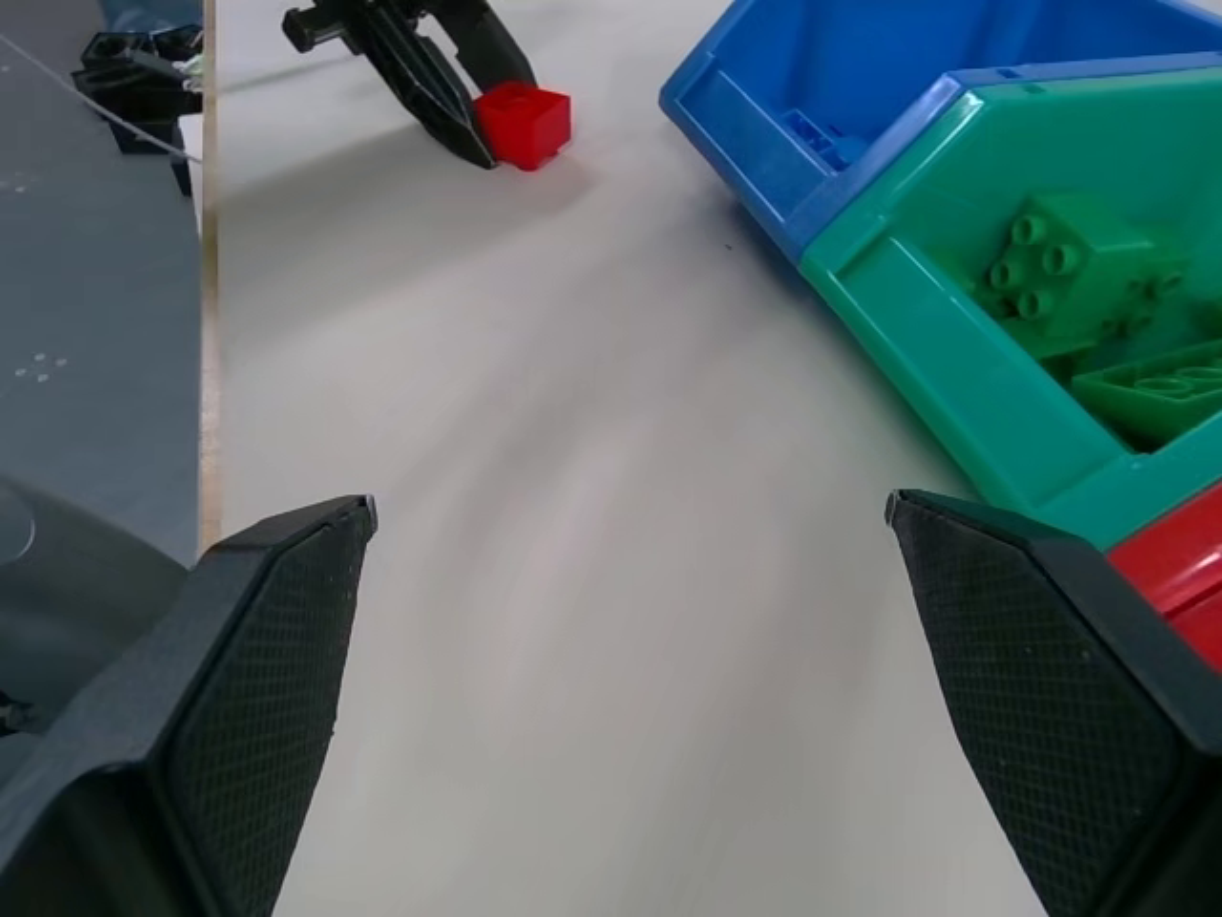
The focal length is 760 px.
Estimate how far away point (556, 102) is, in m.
0.319
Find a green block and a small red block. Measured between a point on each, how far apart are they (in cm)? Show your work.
Green block: at (1165, 396), depth ≈ 20.7 cm
Small red block: at (524, 119), depth ≈ 30.7 cm
Offset across the image ≈ 22.4 cm
Depth offset = 30.7 − 20.7 = 10.0 cm
Distance = √(offset across the image² + depth offset²) = √(22.4² + 10.0²) = 24.5 cm
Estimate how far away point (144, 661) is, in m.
0.060
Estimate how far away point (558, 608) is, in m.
0.195
